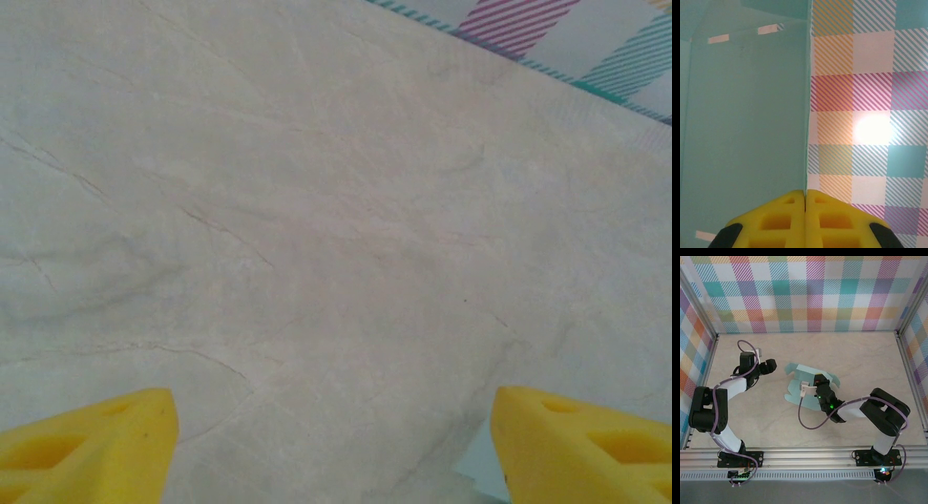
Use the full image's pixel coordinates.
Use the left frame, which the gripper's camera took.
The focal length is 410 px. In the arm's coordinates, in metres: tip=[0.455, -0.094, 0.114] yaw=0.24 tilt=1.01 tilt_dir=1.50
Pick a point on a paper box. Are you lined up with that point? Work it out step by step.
Paper box: pixel (478, 467)
Going straight down, the gripper lands at: (233, 435)
Error right in the image ≈ 0.124 m
Error up in the image ≈ -0.013 m
Image right, in the arm's axes = (cos(yaw), sin(yaw)) = (cos(0.24), sin(0.24)) = (0.971, 0.238)
Image up, in the arm's axes = (-sin(yaw), cos(yaw)) = (-0.238, 0.971)
Move = error right × image right + error up × image up = 0.124 × (0.971, 0.238) + (-0.013) × (-0.238, 0.971) = (0.123, 0.017) m
New position = tip + move = (0.455, -0.094) + (0.123, 0.017) = (0.578, -0.077) m
Distance to move = √(0.123² + 0.017²) = 0.124 m
Lined up (within 0.02 m)? 0.124 ≥ 0.02, so no
